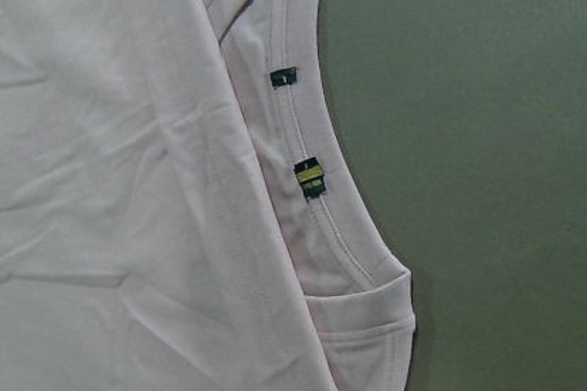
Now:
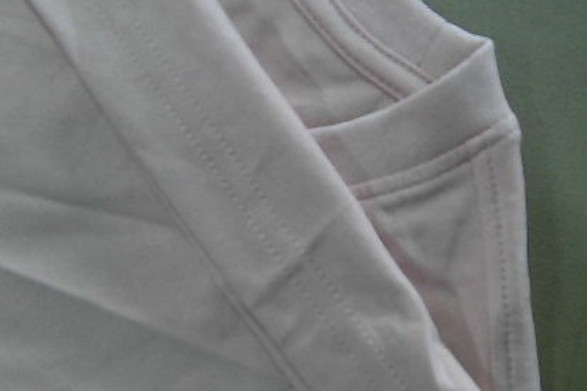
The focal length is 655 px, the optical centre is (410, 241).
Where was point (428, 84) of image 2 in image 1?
[372, 288]
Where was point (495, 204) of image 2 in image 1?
[392, 363]
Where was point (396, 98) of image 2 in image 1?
[355, 290]
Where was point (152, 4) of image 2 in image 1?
[243, 214]
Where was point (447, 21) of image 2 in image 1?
[391, 254]
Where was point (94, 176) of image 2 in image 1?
[201, 296]
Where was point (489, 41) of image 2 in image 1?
[409, 271]
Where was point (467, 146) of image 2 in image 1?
[384, 327]
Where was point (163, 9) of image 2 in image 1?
[247, 218]
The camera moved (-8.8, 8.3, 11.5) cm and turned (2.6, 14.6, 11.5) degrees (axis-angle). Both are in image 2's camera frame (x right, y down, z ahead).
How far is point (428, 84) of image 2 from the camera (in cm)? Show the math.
In image 1: (372, 288)
Lens distortion: small
Without the rotation = (372, 288) rotated by (-2.6, -14.6, -11.5) degrees = (213, 345)
Disparity in y = 345 − 84 = 261 px
Pixels from centre = 345 − 241 = 104 px
Depth = (focal length × move down − pixels from centre × move ahead) ÷ disparity = (655 × 8.3 − 104 × 11.5) ÷ 261 = (5436.5 − 1196) ÷ 261 = 4240.5 ÷ 261 = 16.2 cm
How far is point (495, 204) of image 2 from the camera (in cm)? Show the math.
In image 1: (392, 363)
Lens distortion: small
Without the rotation = (392, 363) rotated by (-2.6, -14.6, -11.5) degrees = (250, 417)
Disparity in x = 250 − 495 = -245 px
Pixels from centre = 250 − 410 = -160 px
Depth = (focal length × move right − pixels from centre × move ahead) ÷ disparity = (655 × (-8.8) − (-160) × 11.5) ÷ (-245) = (-5764 − (-1840)) ÷ (-245) = -3924 ÷ (-245) = 16.0 cm
